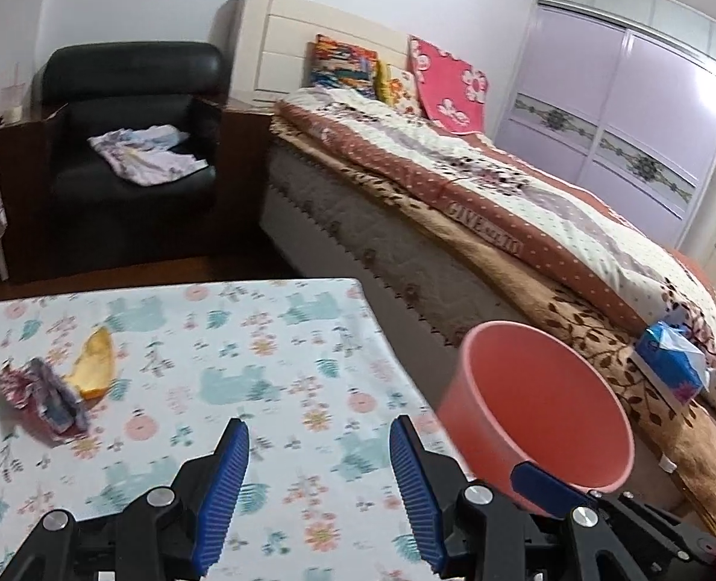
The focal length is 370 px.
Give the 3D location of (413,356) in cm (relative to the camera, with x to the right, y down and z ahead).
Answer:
(12.5, 14.7, 82.2)

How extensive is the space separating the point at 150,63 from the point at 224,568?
1.689m

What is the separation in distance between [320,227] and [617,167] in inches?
93.69

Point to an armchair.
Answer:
(132, 124)

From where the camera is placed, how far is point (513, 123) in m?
2.770

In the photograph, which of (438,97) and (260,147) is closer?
(260,147)

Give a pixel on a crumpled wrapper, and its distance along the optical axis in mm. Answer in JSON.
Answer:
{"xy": [44, 401], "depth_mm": 174}

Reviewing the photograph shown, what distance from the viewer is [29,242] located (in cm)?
80.8

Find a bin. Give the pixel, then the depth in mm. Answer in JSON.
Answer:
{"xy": [536, 407], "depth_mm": 424}

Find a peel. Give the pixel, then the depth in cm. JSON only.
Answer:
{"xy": [99, 362], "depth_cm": 22.6}

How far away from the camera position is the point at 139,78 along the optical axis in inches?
45.18

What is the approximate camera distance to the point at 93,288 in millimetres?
968

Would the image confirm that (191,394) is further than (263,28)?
No

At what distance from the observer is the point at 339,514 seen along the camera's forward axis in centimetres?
20.5

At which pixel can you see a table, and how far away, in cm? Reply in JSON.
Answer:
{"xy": [264, 347], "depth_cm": 31.2}

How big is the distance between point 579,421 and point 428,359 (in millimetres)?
426

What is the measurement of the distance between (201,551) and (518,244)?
2.274 feet

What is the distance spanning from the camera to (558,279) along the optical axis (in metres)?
0.611

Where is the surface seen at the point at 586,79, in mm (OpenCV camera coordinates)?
(1790, -1678, 2135)

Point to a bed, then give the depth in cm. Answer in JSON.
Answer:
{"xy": [475, 184], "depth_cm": 80.1}

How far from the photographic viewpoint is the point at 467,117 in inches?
88.70

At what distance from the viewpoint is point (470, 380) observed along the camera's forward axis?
294 millimetres

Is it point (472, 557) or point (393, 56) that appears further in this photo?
point (393, 56)
